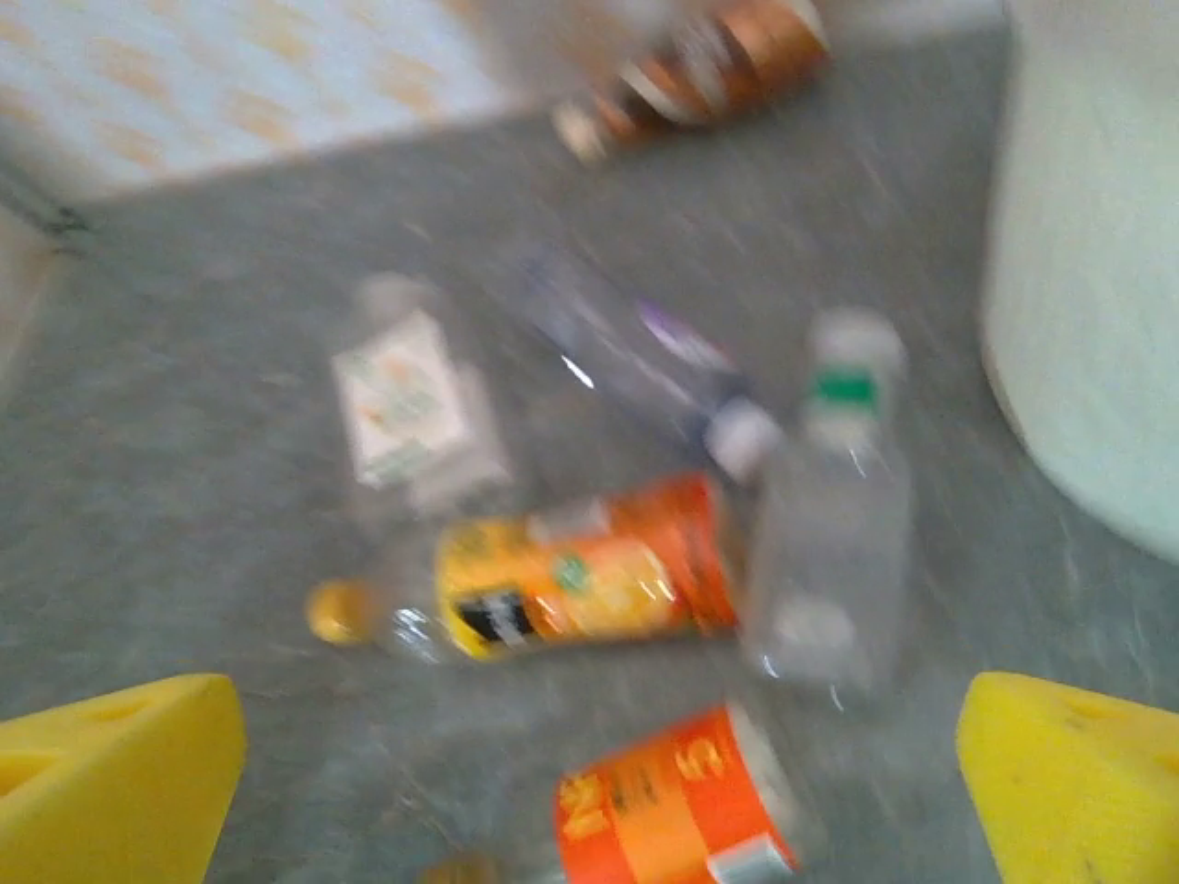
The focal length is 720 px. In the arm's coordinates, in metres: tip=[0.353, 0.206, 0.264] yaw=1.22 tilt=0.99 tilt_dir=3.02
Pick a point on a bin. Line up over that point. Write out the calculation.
Bin: at (1087, 277)
Going straight down, the gripper lands at: (777, 779)
Offset right in the picture ≈ 0.116 m
Offset up in the picture ≈ 0.130 m
Picture right, in the arm's axes = (cos(yaw), sin(yaw)) = (cos(1.22), sin(1.22)) = (0.344, 0.939)
Picture up, in the arm's axes = (-sin(yaw), cos(yaw)) = (-0.939, 0.344)
Move = offset right * picture right + offset up * picture up = 0.116 * (0.344, 0.939) + 0.130 * (-0.939, 0.344) = (-0.082, 0.154) m
Goal = tip + move = (0.353, 0.206) + (-0.082, 0.154) = (0.271, 0.360) m
Length of the move = sqrt((-0.082)^2 + 0.154^2) = 0.174 m
Lined up before moving (within 0.02 m)? 0.174 >= 0.02, so no
